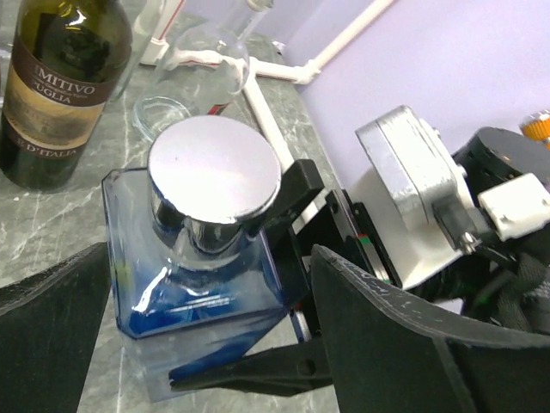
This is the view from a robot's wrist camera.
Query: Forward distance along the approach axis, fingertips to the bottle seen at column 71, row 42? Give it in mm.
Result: 148
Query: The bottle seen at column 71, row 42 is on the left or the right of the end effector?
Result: left
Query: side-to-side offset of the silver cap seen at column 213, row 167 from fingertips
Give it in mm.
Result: 2 right
